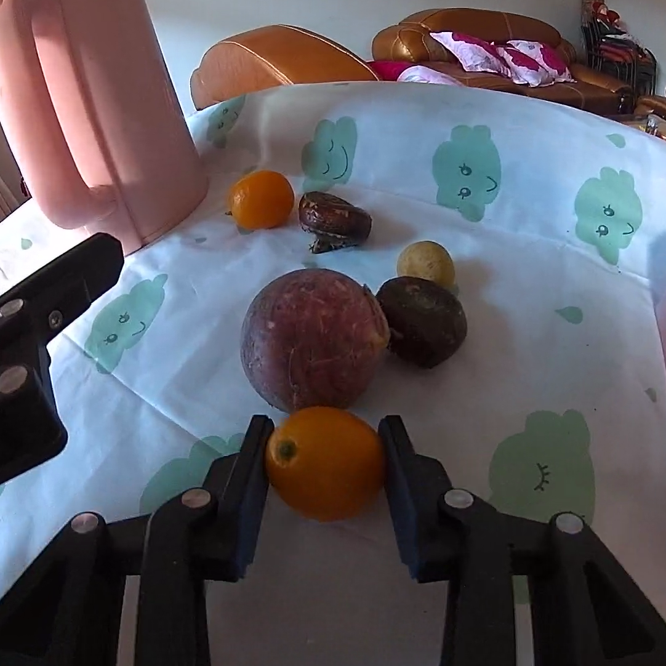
- What's nearer the camera in this picture, the small orange or the small yellow fruit near (425, 266)?
- The nearer one is the small orange.
- Could you tell me whether the wrinkled brown fruit near (333, 222) would fit into a gap 6 cm wide? Reply YES or NO.
- YES
- Could you figure out which of the dark round fruit near (421, 321) and the wrinkled brown fruit near (333, 222) is farther away?
- The wrinkled brown fruit is the farther one.
- The big purple-red fruit near (314, 338) to the small orange near (324, 462), how far? A rough figure will do.
- Just about 4 cm.
